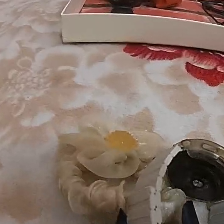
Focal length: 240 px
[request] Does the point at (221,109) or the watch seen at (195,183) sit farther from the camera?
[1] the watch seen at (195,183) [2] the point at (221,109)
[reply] [2] the point at (221,109)
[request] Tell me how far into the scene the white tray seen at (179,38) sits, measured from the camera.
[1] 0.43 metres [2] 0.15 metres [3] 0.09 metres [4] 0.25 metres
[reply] [4] 0.25 metres
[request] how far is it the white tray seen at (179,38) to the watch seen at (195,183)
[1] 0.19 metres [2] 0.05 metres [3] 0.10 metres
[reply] [1] 0.19 metres
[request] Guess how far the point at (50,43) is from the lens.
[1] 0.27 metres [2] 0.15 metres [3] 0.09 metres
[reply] [1] 0.27 metres
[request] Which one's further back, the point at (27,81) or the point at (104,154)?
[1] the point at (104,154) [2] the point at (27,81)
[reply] [2] the point at (27,81)
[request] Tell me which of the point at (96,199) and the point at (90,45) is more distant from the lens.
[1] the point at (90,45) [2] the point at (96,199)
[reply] [1] the point at (90,45)
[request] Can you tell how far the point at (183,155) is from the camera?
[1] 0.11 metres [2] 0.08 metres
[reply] [1] 0.11 metres
